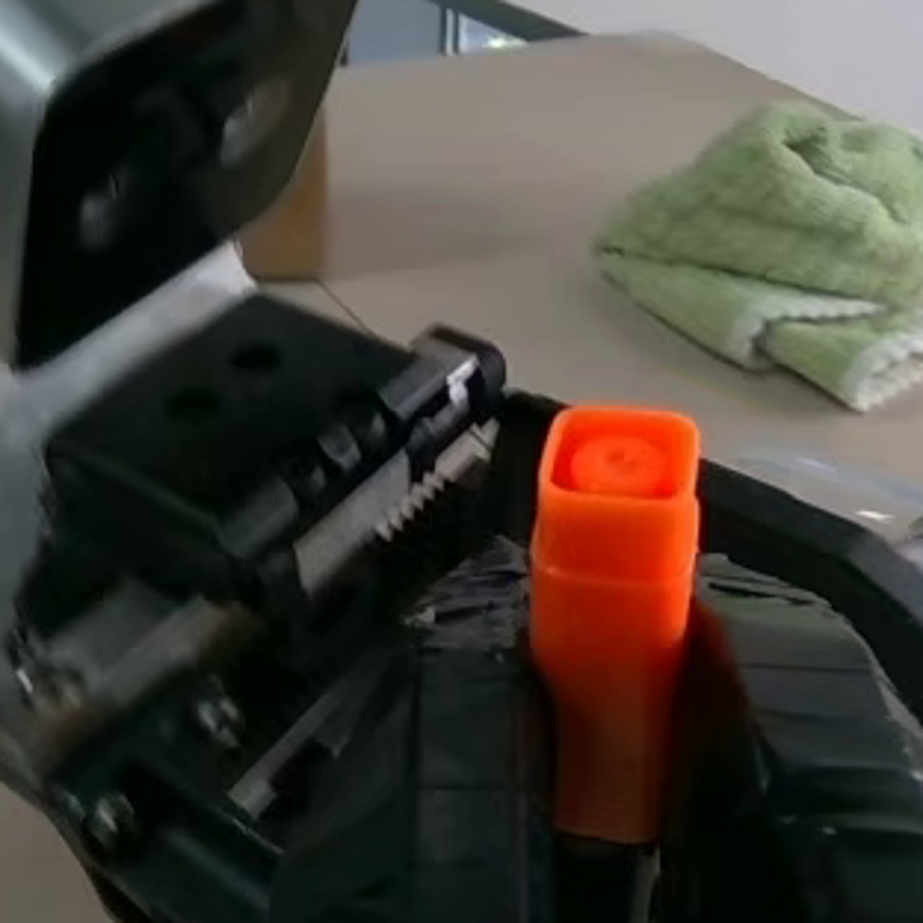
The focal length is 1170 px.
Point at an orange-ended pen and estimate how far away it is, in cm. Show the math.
Position in the image: (607, 625)
Edge pixels: (583, 836), (630, 410)
Apparent span = √((630 - 583)² + (836 - 410)²) = 429 px
True span ≈ 3.0 cm
Distance from the camera = focal length · true span / apparent span = 1170 · 3.0 / 429 = 8.2 cm
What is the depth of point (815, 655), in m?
0.074
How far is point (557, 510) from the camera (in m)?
0.077
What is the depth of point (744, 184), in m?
0.431
